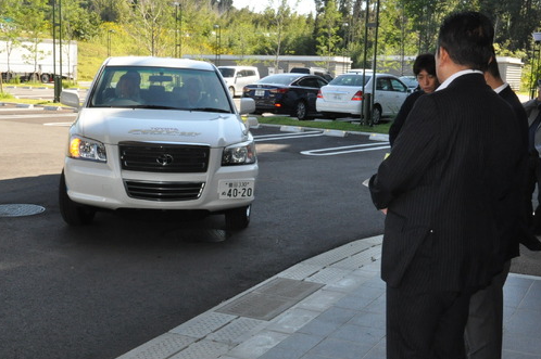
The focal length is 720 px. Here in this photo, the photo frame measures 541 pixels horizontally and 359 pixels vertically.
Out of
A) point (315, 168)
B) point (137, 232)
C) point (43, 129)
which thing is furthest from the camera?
point (43, 129)

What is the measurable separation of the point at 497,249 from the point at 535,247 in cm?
96

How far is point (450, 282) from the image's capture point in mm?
2658

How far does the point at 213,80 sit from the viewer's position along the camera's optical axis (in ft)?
29.5

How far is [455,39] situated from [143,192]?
15.9 feet

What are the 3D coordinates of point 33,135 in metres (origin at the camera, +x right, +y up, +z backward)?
(-5.71, 1.07, -17.24)

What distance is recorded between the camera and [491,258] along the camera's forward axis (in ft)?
9.19

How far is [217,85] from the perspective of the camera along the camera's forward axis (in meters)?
8.94

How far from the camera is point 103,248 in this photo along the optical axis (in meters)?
7.16

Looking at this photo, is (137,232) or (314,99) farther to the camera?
(314,99)

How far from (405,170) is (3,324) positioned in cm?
350

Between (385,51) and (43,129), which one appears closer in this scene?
(43,129)

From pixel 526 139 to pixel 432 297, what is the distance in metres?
1.18

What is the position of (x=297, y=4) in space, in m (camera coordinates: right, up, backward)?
(1.98, 13.01, -53.71)

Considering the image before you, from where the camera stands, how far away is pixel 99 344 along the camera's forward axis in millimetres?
4773

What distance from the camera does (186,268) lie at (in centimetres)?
664

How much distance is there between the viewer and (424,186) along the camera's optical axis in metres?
2.68

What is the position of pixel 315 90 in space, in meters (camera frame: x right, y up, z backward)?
(1.68, 3.32, -26.82)

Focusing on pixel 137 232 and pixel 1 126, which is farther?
pixel 1 126

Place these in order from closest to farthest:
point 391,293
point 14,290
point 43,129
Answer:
1. point 391,293
2. point 14,290
3. point 43,129

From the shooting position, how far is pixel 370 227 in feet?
28.5

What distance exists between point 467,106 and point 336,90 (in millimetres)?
21515

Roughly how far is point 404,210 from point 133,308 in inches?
131
